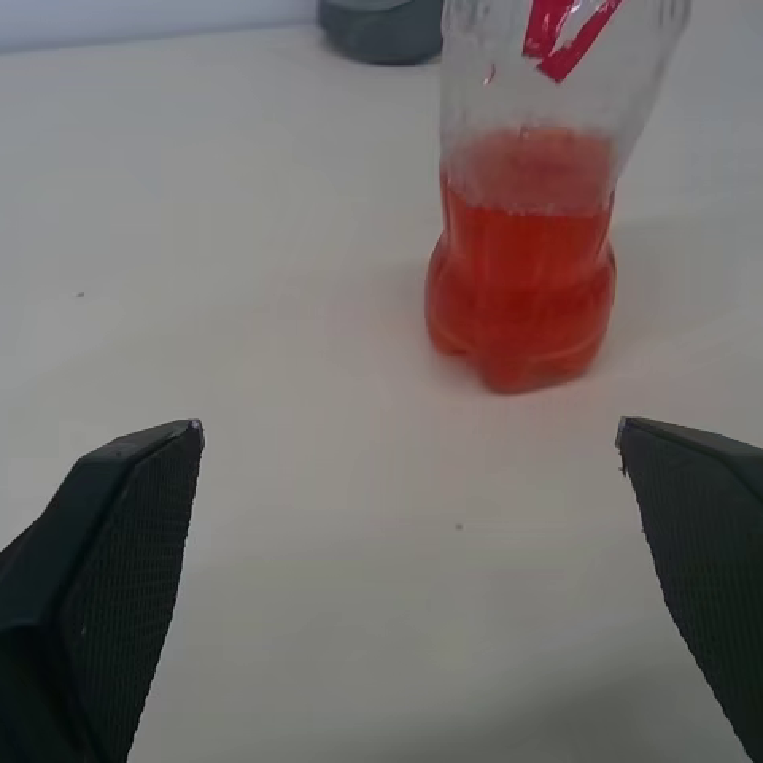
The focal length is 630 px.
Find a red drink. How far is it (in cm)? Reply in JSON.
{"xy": [520, 274], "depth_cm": 17.9}
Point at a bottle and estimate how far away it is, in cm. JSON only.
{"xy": [549, 80], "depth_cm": 14.0}
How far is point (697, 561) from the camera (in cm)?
8.1
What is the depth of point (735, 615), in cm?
7.3
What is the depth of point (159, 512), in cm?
8.3
